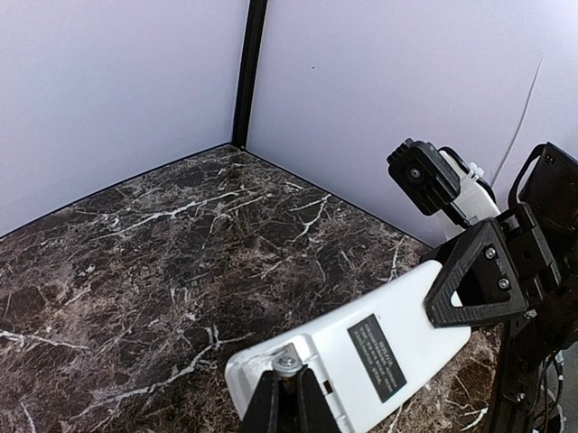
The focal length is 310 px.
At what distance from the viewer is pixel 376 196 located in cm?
65.4

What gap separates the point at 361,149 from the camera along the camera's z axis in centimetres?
63.4

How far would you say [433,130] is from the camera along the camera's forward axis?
0.524 meters

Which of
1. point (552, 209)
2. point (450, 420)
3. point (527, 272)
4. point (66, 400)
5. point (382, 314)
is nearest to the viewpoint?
point (382, 314)

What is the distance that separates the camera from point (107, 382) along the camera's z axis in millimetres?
257

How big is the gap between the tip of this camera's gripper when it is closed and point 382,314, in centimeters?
5.7

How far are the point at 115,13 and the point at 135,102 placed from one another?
0.180 m

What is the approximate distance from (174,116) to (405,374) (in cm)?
64.8

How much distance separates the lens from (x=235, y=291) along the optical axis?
1.291 feet

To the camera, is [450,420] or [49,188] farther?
[49,188]

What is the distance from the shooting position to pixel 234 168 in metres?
0.659

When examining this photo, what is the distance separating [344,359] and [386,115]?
1.832 feet

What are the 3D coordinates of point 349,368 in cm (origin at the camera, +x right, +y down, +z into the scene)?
(2.7, 6.0, 11.1)

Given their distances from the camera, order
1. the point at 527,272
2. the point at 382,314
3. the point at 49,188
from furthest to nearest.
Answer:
the point at 49,188 > the point at 527,272 > the point at 382,314

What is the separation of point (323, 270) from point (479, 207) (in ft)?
0.928

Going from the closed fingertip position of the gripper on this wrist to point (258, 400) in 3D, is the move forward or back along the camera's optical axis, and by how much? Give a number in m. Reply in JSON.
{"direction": "back", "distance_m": 0.020}

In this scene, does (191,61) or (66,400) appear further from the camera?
(191,61)

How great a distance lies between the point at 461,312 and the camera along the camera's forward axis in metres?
0.139

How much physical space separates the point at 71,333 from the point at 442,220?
0.400 m

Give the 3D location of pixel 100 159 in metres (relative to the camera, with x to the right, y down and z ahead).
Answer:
(-0.347, -0.113, 0.519)

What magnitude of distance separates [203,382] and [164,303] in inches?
4.58

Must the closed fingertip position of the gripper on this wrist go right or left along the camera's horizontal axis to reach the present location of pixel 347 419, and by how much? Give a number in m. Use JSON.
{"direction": "right", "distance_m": 0.023}

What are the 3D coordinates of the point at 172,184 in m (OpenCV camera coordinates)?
(-0.210, -0.064, 0.569)

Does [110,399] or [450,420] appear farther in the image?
[450,420]

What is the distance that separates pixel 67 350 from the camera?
0.886 feet

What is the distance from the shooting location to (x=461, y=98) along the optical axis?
1.527 feet

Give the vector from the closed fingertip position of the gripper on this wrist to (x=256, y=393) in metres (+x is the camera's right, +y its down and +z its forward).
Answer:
(-0.009, -0.006, -0.016)
